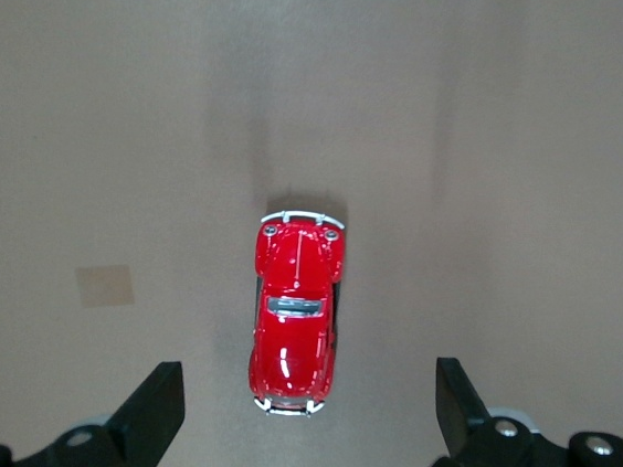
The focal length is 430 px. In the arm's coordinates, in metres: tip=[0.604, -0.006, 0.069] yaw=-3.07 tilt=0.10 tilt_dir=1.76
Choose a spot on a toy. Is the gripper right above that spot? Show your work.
Toy: at (297, 312)
Where the gripper would land: (317, 315)
Error right in the image ≈ -0.010 m
Error up in the image ≈ 0.002 m
Image right, in the arm's axes = (cos(yaw), sin(yaw)) = (cos(-3.07), sin(-3.07)) = (-0.997, -0.072)
Image up, in the arm's axes = (-sin(yaw), cos(yaw)) = (0.072, -0.997)
Move = error right * image right + error up * image up = -0.010 * (-0.997, -0.072) + 0.002 * (0.072, -0.997) = (0.010, -0.001) m
Target = tip + move = (0.604, -0.006) + (0.010, -0.001) = (0.614, -0.007) m
Length of the move = sqrt(0.010^2 + (-0.001)^2) = 0.010 m
Lined up (within 0.02 m)? 0.010 < 0.02, so yes
